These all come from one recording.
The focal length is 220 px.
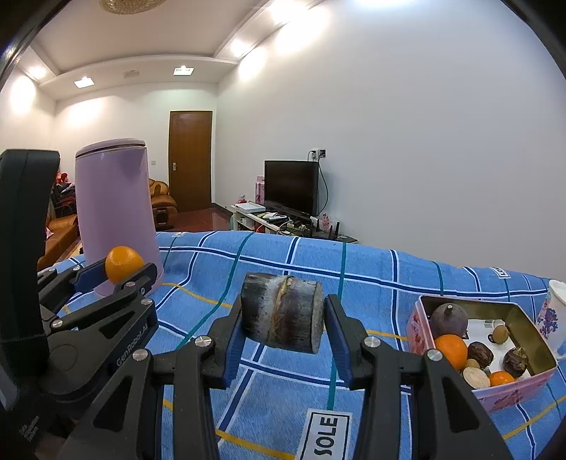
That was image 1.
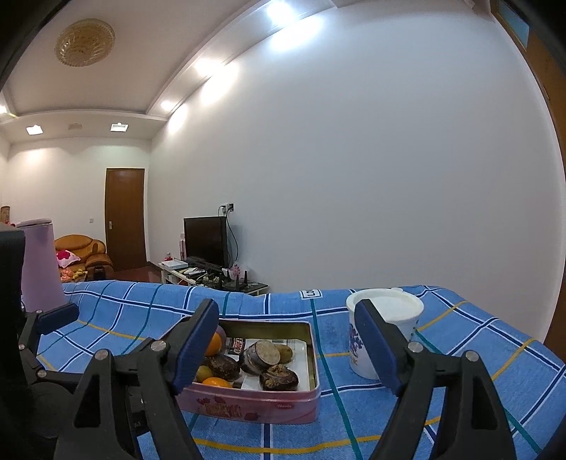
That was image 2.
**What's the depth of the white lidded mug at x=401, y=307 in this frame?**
around 23.5 centimetres

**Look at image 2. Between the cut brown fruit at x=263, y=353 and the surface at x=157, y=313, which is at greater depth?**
the surface at x=157, y=313

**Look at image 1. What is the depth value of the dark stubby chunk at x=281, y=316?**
around 9.0 centimetres

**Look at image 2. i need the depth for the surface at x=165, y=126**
around 312.1 centimetres

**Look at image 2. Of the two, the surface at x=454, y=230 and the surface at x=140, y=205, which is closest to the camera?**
the surface at x=454, y=230

